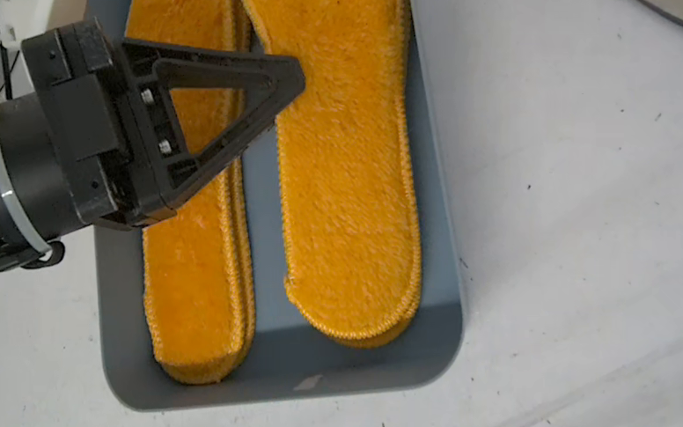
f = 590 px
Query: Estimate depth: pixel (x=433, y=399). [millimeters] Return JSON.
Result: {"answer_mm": 272}
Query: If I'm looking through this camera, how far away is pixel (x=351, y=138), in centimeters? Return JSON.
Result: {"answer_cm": 27.1}
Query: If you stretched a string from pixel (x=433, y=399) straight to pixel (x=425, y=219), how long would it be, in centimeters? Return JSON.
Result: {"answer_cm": 7.6}
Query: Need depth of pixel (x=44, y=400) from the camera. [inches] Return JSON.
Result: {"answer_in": 14.5}
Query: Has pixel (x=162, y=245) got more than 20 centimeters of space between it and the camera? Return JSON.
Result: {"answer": true}
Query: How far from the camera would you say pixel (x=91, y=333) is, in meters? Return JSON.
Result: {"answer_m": 0.356}
